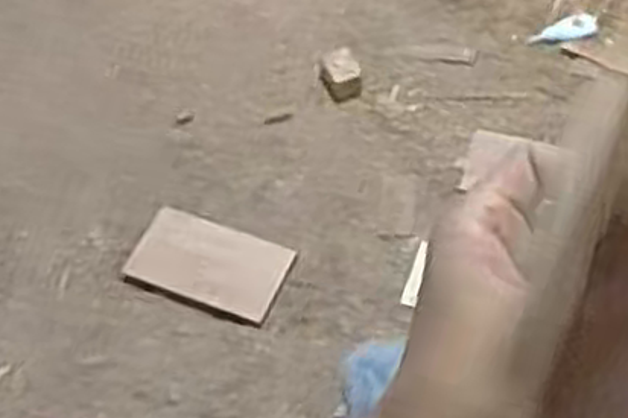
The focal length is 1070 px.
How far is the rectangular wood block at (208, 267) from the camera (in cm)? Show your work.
Edge pixels: (139, 238), (281, 289)
True span ≈ 15.1 cm
Span in the image = √((281 − 139)² + (289 − 238)²) = 151 px
Distance = focal length × true span ÷ span in the image = 1070 × 15.1 ÷ 151 = 107.0 cm
